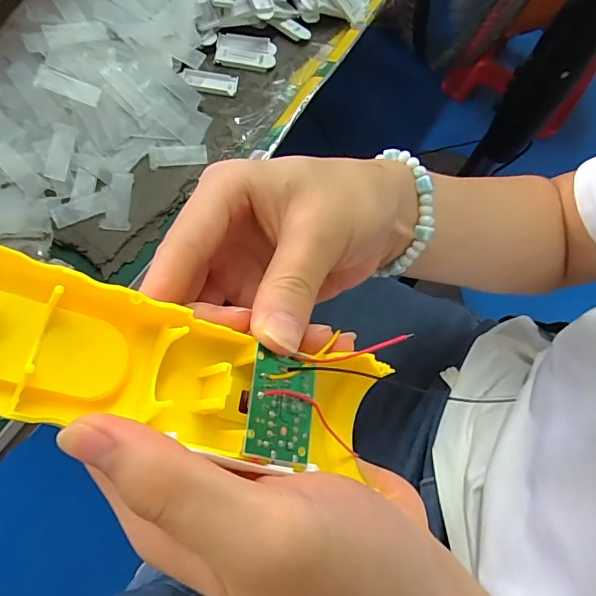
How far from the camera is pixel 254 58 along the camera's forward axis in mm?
434

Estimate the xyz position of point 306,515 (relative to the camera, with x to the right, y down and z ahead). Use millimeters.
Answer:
(1, 53, 118)

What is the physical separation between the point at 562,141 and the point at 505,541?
4.349 ft

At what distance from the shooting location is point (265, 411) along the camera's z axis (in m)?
0.15

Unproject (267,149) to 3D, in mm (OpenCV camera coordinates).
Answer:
(-25, -114, 350)

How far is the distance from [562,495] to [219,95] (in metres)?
0.40

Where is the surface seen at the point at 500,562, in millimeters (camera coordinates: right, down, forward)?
(128, 170, 323)

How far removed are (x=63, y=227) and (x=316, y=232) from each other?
248mm

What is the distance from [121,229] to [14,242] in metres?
0.08

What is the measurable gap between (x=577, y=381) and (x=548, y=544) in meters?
0.10

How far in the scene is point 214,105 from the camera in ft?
1.34

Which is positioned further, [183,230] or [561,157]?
[561,157]

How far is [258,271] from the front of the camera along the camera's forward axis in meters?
0.21

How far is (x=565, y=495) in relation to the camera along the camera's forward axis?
0.30 m

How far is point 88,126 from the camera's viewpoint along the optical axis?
35.4 cm

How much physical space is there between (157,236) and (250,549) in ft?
0.93

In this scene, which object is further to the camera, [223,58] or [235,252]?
[223,58]

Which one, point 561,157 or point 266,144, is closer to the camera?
point 266,144

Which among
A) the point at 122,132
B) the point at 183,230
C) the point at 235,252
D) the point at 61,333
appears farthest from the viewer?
the point at 122,132

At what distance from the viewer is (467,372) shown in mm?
433

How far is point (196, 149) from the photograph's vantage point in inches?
14.99

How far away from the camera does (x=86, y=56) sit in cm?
35.4

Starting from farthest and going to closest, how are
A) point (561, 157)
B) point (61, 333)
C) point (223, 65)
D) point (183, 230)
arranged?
point (561, 157) > point (223, 65) > point (183, 230) > point (61, 333)
